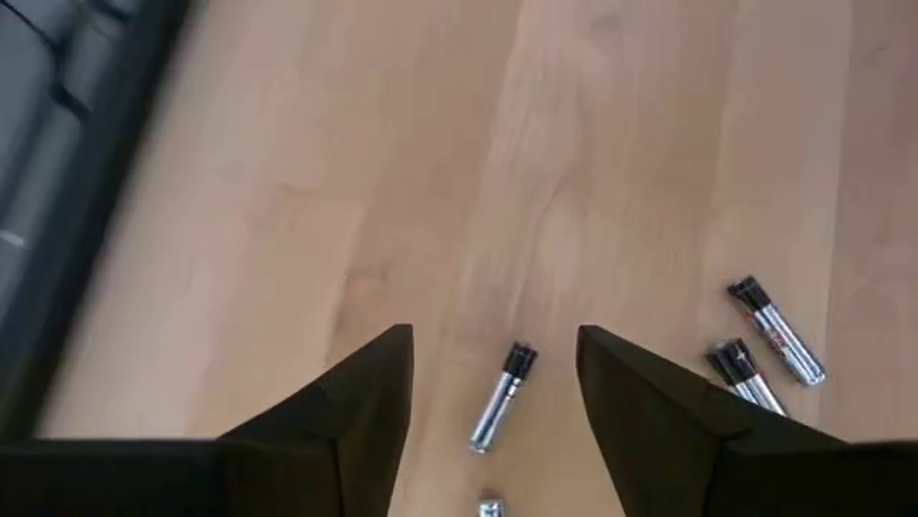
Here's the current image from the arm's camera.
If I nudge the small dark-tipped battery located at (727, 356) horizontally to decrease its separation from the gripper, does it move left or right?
left
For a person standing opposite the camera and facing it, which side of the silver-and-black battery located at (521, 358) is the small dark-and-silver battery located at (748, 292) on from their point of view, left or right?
left
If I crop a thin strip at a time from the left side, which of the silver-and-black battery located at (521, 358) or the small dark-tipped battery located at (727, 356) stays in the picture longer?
the small dark-tipped battery
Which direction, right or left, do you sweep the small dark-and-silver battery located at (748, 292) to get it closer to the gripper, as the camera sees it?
left
